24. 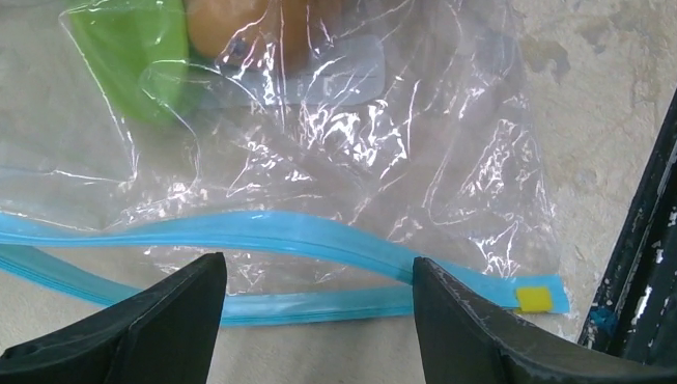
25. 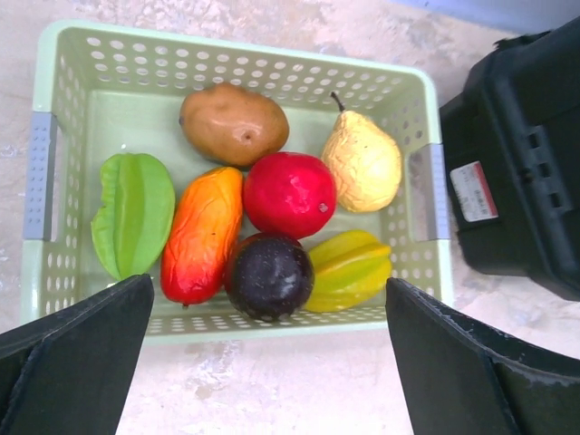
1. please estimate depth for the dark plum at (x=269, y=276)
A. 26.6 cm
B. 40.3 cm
A.
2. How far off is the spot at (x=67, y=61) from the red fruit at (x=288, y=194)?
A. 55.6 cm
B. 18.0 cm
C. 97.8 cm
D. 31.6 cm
B.
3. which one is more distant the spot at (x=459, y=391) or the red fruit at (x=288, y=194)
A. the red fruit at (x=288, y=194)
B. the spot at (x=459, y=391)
A.
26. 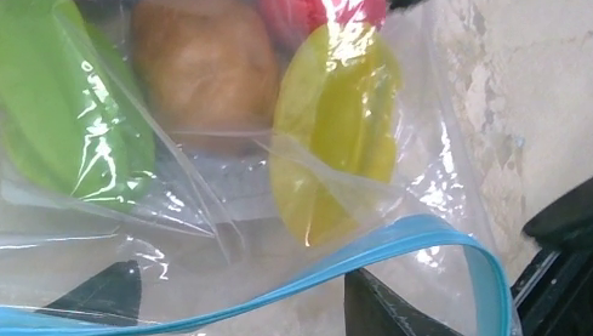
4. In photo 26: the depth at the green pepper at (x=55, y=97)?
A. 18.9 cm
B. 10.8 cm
A.
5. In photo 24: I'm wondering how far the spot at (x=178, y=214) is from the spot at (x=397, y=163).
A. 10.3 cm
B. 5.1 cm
A.
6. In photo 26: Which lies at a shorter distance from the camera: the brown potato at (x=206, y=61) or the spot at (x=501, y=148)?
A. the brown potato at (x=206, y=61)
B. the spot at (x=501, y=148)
A.
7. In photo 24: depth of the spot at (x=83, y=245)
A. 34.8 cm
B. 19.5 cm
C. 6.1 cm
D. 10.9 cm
B.
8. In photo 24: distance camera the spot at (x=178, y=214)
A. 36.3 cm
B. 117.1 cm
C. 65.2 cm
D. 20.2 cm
D.
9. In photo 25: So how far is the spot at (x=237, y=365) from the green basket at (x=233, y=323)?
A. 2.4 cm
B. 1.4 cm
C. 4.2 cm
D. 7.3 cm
D.
